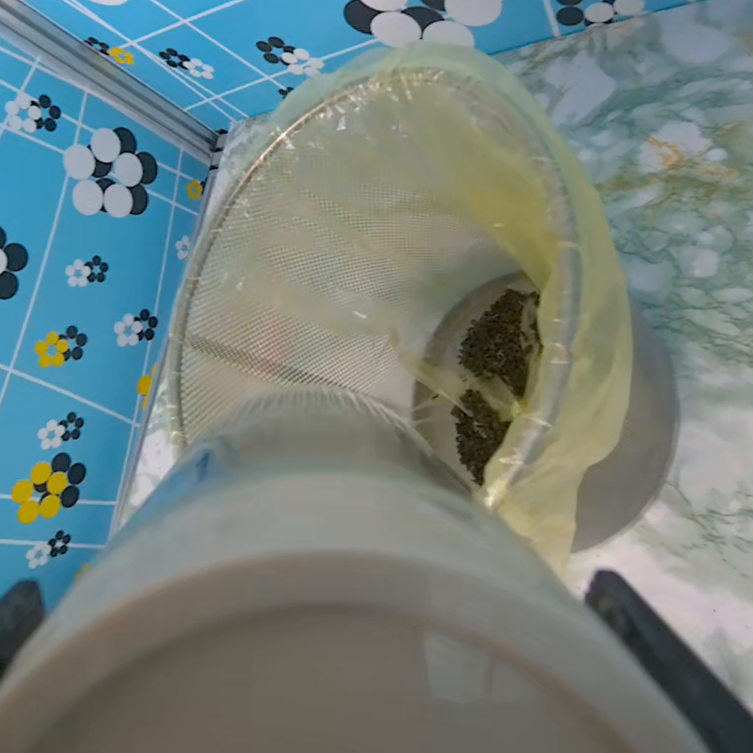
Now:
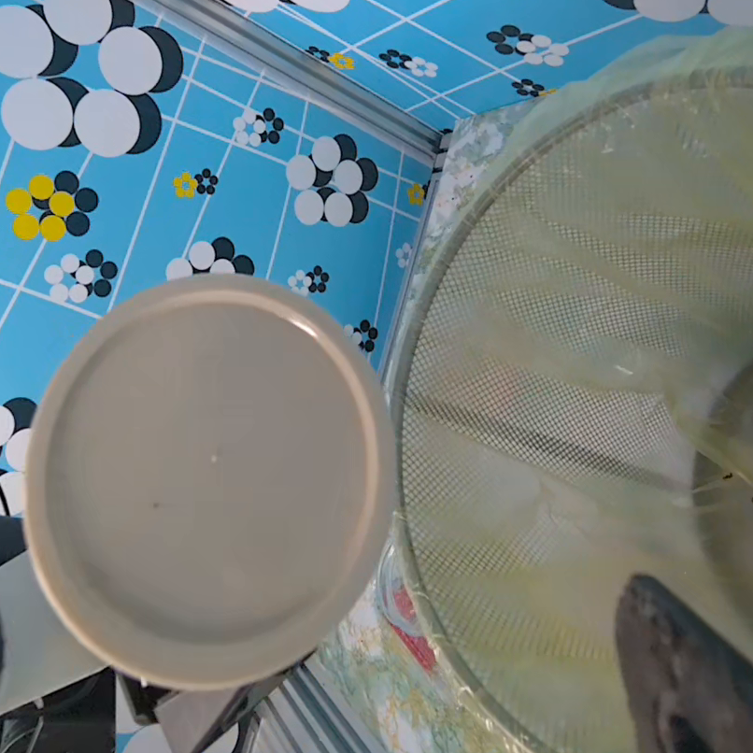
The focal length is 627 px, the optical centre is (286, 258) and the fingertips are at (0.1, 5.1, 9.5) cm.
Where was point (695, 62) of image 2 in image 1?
[395, 62]
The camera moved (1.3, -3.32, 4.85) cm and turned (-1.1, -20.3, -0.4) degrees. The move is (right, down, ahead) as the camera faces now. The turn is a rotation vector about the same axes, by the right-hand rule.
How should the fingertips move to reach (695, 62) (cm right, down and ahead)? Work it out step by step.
In image 1: (395, 62)
Lens distortion: small, but non-square pixels can throw off triangulation
Depth by eye: about 26.0 cm
Right of the camera: about 16.9 cm
Down from the camera: about -7.6 cm
Offset = (right, down, depth) - fingertips = (16.9, -7.6, 26.0) - (0.1, 5.1, 9.5) = (16.8, -12.7, 16.5) cm
Between the fingers? no
